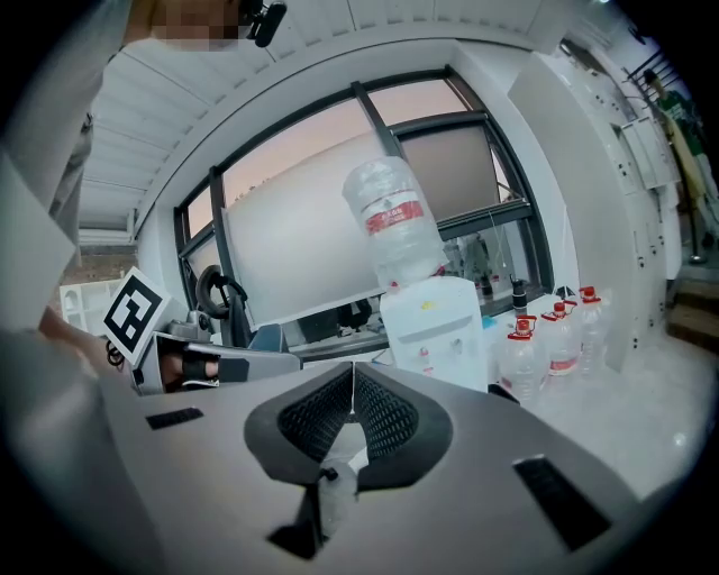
<question>Distance from camera to the dispenser: does it exceed 300 millimeters? Reply YES or NO.</question>
<answer>YES</answer>
<question>depth of the spot at (362, 154)
No need to be exact.</question>
<answer>1117 millimeters</answer>
